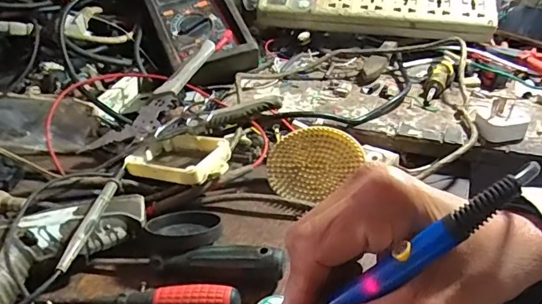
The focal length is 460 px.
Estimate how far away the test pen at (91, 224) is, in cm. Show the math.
Opposite edges: (124, 167), (58, 272)
Actual size parallel to the image plane ≈ 9.4 cm
Apparent size = √((124 − 58)² + (272 − 167)²) = 124 px
Depth = focal length × actual size / apparent size = 460 × 9.4 / 124 = 34.9 cm
